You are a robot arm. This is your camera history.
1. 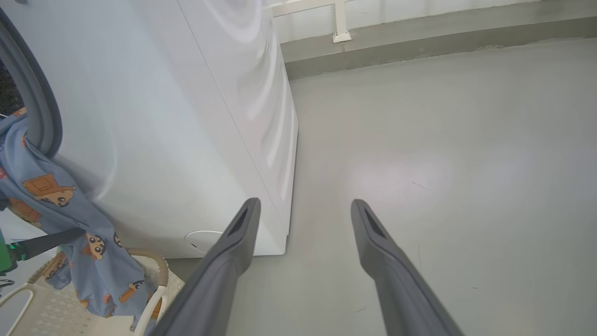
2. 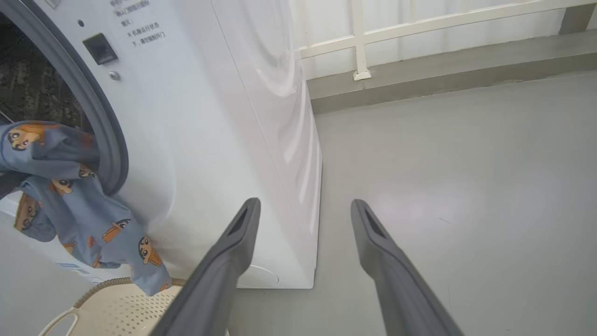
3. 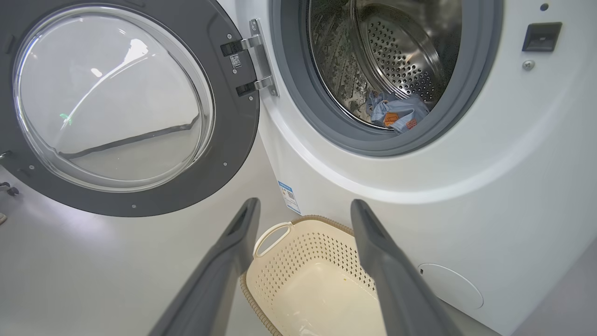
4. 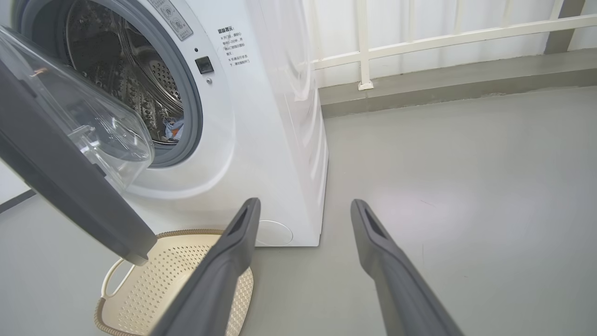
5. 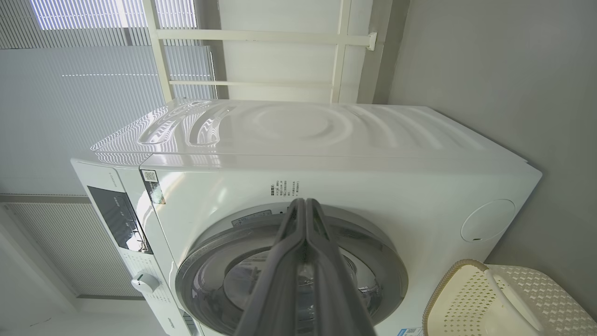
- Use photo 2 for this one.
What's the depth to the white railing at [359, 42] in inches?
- approx. 34.6 inches
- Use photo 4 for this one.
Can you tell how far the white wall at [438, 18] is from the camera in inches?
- approx. 37.6 inches
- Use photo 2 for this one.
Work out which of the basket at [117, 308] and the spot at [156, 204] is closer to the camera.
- the spot at [156, 204]
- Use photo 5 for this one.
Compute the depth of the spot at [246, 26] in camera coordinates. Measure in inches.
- approx. 39.7 inches
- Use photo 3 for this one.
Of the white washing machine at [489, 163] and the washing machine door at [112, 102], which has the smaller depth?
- the white washing machine
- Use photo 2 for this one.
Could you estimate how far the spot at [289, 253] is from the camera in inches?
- approx. 13.2 inches
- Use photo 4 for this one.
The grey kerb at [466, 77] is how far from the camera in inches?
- approx. 38.7 inches
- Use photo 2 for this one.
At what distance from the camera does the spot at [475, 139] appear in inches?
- approx. 25.1 inches
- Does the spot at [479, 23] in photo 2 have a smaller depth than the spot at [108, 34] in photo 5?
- yes
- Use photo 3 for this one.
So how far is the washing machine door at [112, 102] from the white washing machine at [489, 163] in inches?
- approx. 20.9 inches
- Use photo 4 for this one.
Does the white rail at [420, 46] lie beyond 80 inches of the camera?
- no
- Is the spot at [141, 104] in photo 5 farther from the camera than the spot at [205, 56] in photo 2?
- yes
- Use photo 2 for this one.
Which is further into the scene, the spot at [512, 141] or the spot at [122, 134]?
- the spot at [512, 141]
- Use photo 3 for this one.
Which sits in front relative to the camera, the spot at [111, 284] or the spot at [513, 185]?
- the spot at [513, 185]
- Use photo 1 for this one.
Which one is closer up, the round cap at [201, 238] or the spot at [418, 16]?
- the round cap at [201, 238]
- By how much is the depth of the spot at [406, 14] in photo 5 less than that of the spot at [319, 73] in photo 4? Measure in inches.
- 11.4 inches
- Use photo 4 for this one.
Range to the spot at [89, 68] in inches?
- approx. 19.2 inches
